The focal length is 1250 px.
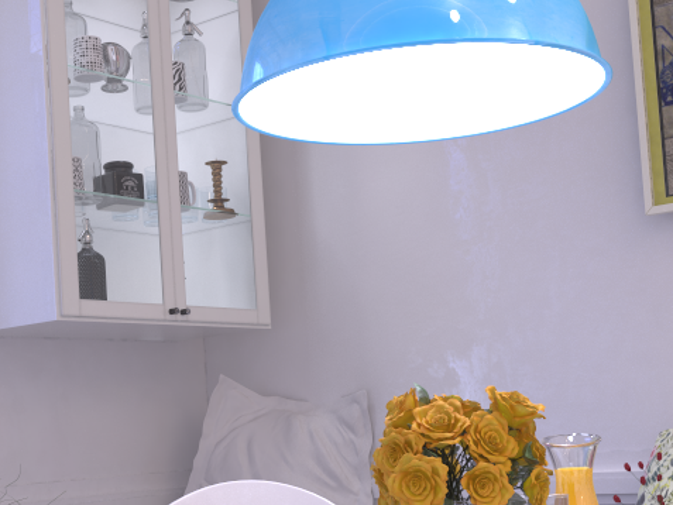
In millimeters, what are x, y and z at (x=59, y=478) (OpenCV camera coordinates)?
(-781, 638, 3465)

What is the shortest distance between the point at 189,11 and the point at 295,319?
0.95 m

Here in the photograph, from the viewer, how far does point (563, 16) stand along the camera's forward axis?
175cm

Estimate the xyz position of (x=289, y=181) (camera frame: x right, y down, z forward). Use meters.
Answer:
(-0.14, -0.22, 3.86)

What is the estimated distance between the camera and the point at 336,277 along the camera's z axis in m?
3.72

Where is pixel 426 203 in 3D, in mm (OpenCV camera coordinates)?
(252, -134, 3553)

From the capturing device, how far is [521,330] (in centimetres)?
334

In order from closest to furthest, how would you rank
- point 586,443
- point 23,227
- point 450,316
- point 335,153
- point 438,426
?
point 438,426 < point 586,443 < point 23,227 < point 450,316 < point 335,153

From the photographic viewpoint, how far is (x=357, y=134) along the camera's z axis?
2.18m

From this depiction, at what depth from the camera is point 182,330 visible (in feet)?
11.7

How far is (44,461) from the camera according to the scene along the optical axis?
11.3 ft

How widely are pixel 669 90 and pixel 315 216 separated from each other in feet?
3.76

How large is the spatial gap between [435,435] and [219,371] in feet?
8.13

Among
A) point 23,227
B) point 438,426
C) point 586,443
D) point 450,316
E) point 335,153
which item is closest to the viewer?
point 438,426

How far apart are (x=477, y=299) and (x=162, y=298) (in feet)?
2.80

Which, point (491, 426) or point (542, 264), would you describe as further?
point (542, 264)

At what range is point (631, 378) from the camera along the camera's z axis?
3.15m

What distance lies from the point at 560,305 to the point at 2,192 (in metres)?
1.47

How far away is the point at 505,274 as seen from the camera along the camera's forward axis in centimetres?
338

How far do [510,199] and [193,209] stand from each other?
87 centimetres

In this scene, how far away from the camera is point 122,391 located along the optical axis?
3.70 metres

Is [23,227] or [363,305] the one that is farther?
[363,305]

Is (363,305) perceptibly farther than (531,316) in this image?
Yes
